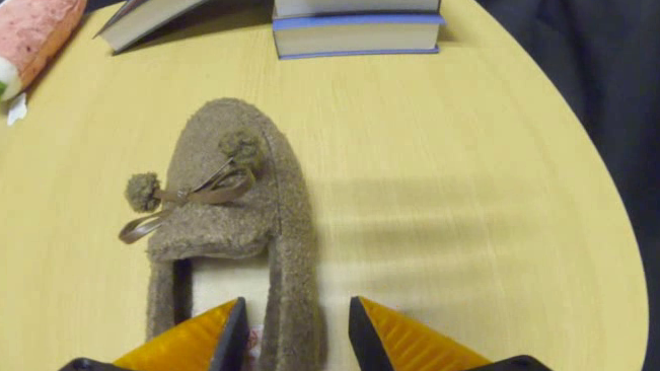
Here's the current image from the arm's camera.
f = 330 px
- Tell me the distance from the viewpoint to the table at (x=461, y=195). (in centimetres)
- ~20.0 centimetres
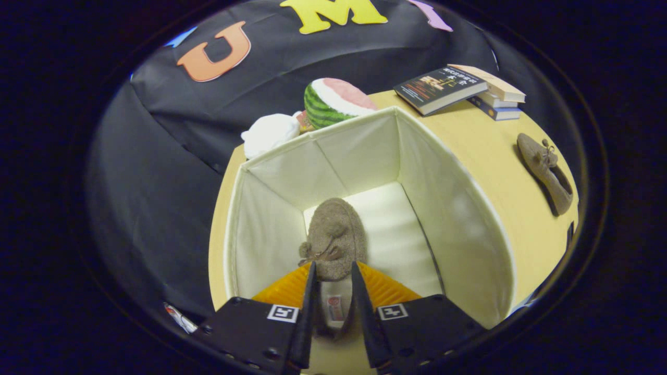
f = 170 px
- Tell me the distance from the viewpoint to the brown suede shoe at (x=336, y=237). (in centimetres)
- ~18.4 centimetres
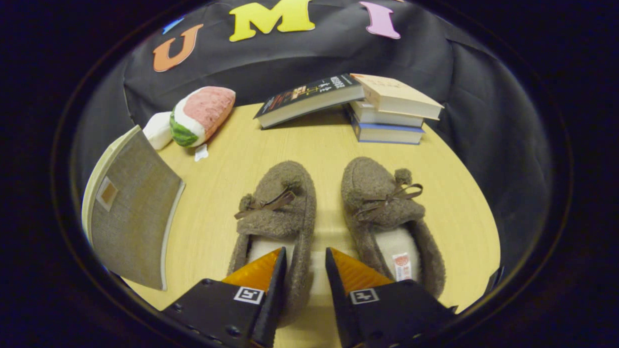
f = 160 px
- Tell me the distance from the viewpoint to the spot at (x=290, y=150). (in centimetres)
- ~31.1 centimetres
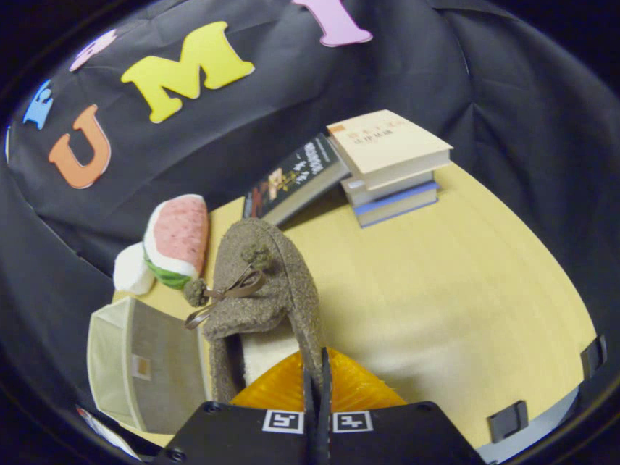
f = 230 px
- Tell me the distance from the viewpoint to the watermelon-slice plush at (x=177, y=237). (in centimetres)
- ~45.1 centimetres
